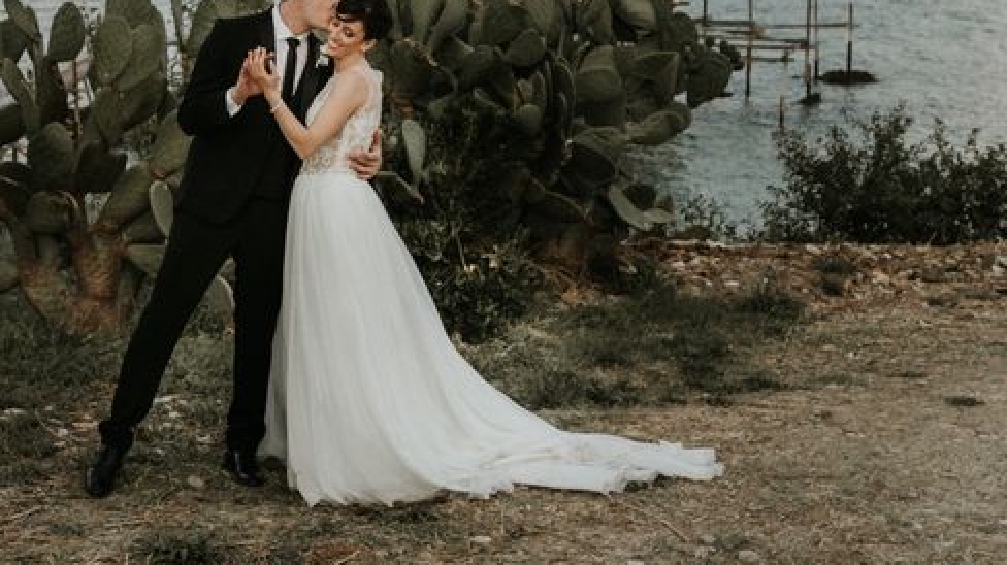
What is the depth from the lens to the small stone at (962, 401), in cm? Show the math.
Edges: (944, 401), (984, 401)
Physical size parallel to the image plane ~ 17.8 cm
Size in the image = 984 - 944 = 40 px
Focal length ~ 1630 px
Depth = focal length * physical size / size in the image = 1630 * 17.8 / 40 = 725.4 cm
